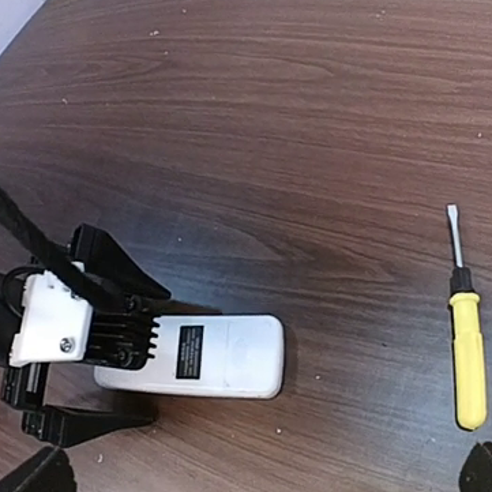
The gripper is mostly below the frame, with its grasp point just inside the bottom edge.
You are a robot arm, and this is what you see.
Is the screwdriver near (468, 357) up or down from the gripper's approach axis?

Down

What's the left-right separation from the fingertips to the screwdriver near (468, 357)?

Right 11.9 centimetres

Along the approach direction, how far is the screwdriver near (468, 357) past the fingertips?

Roughly 13.4 centimetres

